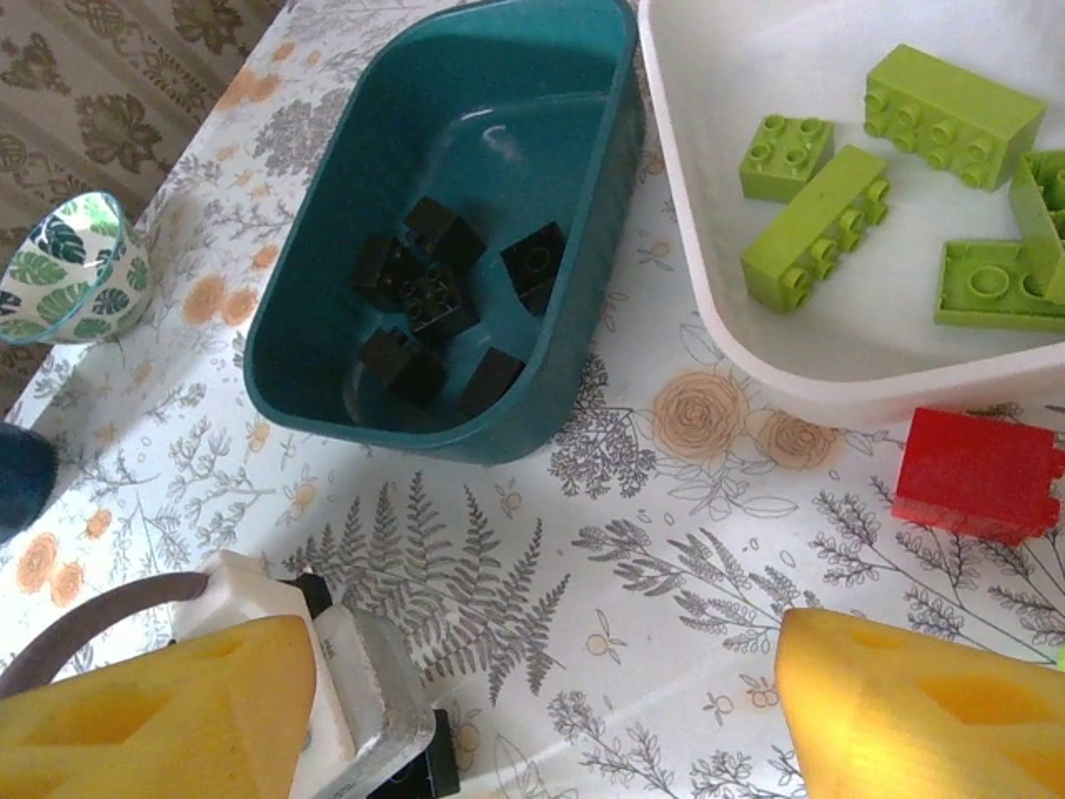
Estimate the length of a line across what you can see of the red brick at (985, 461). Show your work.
Physical span ≈ 3.9 cm
Edges: (970, 534), (994, 420)
Span in pixels = sqrt((994 - 970)^2 + (534 - 420)^2) = 116 px
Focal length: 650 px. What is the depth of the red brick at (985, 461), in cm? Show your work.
Distance from the camera = focal length * physical span / span in pixels = 650 * 3.9 / 116 = 21.9 cm
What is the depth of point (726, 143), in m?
0.321
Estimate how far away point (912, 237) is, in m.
0.267
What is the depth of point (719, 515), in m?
0.259
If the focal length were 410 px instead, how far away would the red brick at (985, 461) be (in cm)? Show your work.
Distance from the camera = focal length * physical span / span in pixels = 410 * 3.9 / 116 = 13.8 cm
